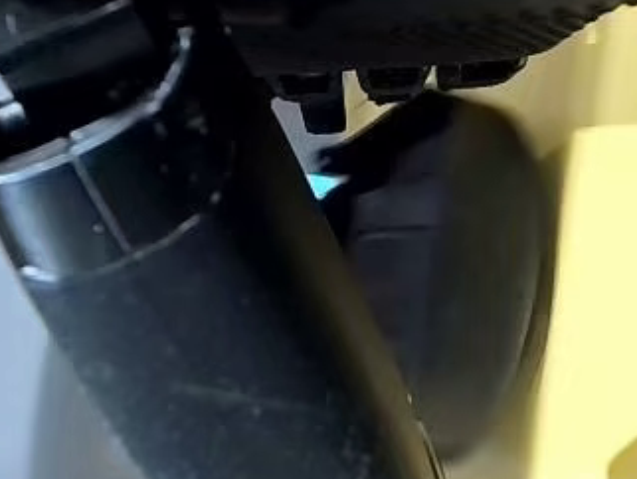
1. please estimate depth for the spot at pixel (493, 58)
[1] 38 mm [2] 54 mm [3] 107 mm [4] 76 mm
[4]
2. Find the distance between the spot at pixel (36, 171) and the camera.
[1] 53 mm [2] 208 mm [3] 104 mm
[1]
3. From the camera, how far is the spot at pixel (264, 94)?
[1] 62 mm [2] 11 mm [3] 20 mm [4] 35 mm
[1]
